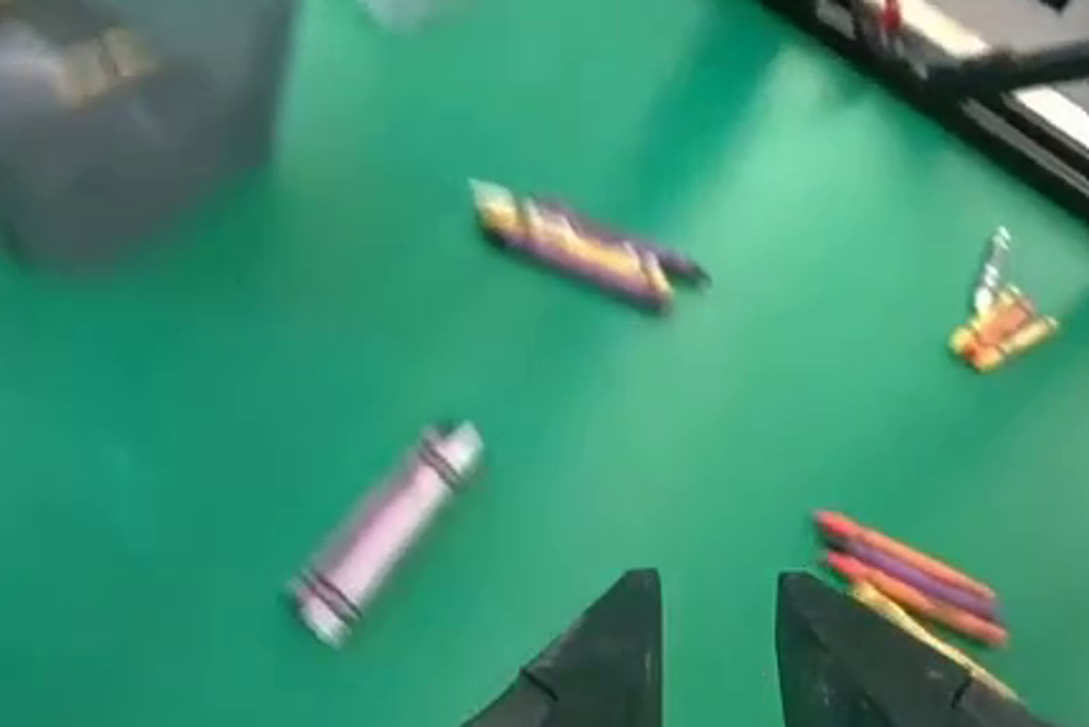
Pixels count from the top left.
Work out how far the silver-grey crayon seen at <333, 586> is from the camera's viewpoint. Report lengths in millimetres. about 259 mm
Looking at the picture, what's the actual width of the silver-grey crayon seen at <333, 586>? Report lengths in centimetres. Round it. about 2 cm
